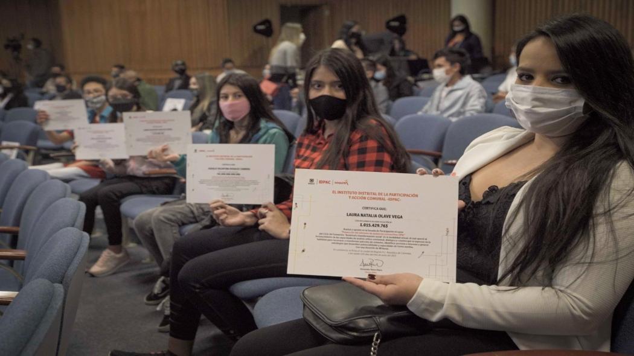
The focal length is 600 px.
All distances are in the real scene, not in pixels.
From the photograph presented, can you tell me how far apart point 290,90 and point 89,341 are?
224 inches

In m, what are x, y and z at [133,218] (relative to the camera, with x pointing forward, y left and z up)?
(3.58, 1.09, -0.24)

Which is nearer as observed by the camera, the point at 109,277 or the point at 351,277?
the point at 351,277

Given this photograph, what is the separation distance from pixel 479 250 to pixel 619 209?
1.27ft

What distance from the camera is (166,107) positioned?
24.2 feet

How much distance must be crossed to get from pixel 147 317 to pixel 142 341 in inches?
12.9

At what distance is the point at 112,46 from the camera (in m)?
13.5

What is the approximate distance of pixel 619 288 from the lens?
1.29 meters

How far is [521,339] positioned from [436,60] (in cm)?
470

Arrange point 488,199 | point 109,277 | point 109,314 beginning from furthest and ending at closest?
point 109,277 → point 109,314 → point 488,199

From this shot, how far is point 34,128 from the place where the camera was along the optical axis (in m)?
5.79

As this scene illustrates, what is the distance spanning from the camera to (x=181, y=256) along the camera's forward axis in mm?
2584

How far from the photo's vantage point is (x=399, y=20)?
30.1 feet

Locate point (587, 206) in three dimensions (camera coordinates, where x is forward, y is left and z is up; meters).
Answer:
(1.32, -0.59, -0.06)

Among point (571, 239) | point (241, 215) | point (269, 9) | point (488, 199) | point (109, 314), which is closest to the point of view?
point (571, 239)

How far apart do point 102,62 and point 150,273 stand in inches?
421

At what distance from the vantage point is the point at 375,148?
2.31 metres

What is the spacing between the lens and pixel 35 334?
1062mm

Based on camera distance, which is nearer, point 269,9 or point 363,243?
point 363,243

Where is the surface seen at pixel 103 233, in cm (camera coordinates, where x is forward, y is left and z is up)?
(491, 174, -46)

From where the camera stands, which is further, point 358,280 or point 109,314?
point 109,314

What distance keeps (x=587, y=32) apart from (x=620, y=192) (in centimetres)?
38

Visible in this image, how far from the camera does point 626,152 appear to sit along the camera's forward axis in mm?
1346
